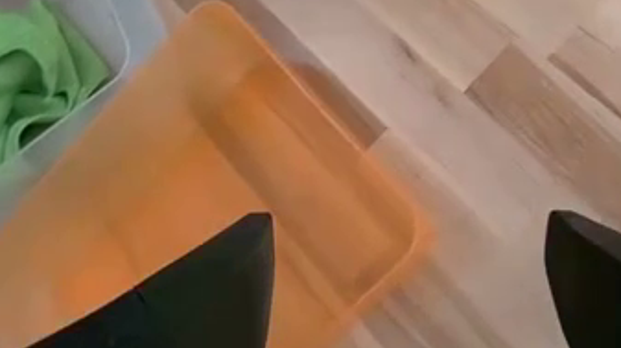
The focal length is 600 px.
Operator: Would a gripper nudging the orange basket located at <212, 144> straight to the image's closest side edge push it right or left?
Robot: left
Operator: To push the orange basket located at <212, 144> off the nearer of the photo's left and right edges, which side of it do I poke, left or right?
Robot: right
